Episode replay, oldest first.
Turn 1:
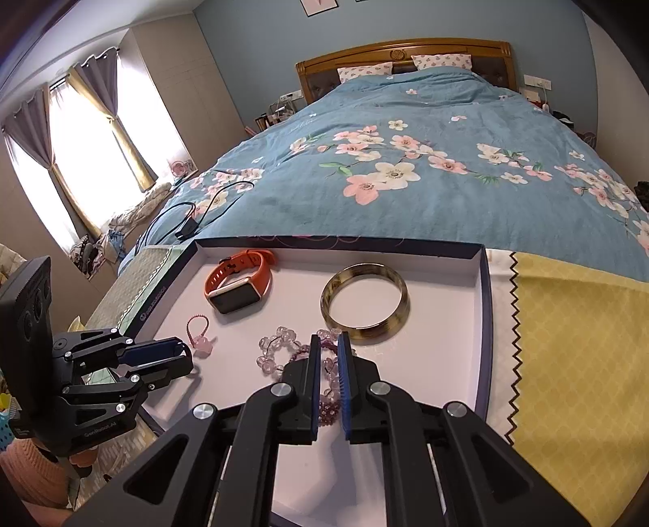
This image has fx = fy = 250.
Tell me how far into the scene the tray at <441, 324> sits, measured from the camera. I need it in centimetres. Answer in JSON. {"result_cm": 14.9}
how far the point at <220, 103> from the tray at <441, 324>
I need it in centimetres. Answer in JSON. {"result_cm": 297.9}
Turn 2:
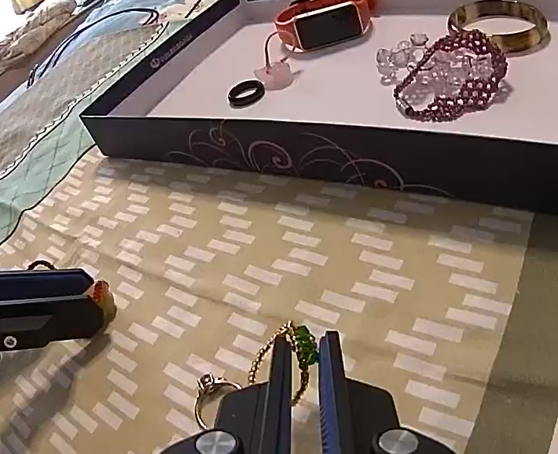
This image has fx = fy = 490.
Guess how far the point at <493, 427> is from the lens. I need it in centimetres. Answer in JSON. {"result_cm": 11.6}
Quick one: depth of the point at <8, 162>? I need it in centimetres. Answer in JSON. {"result_cm": 36.2}
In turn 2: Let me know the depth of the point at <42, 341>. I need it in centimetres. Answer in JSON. {"result_cm": 16.6}
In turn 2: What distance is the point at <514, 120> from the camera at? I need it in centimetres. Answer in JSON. {"result_cm": 19.9}
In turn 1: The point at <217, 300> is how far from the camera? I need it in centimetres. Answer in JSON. {"result_cm": 19.8}
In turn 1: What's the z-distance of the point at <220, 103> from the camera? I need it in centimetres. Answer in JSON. {"result_cm": 202.9}
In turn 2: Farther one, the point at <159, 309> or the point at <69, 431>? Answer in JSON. {"result": "point at <159, 309>"}
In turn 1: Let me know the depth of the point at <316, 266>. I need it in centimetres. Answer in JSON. {"result_cm": 21.5}
